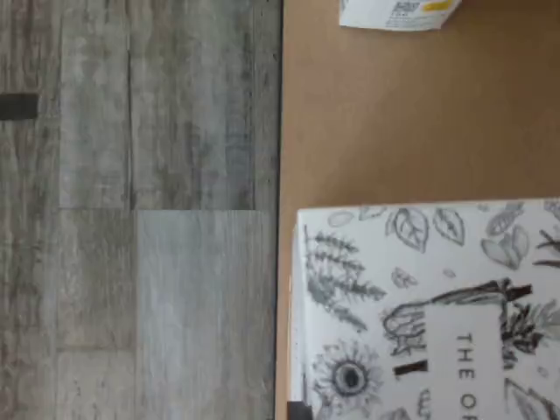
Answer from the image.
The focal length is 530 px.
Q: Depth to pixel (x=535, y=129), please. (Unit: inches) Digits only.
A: 11.9
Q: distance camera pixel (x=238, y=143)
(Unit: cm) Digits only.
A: 37.2
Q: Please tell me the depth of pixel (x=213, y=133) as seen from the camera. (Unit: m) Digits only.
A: 0.372
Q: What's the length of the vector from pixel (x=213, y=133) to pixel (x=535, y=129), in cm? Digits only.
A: 20.6
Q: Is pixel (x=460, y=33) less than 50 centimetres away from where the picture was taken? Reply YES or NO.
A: YES
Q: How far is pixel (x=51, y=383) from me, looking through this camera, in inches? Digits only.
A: 14.3
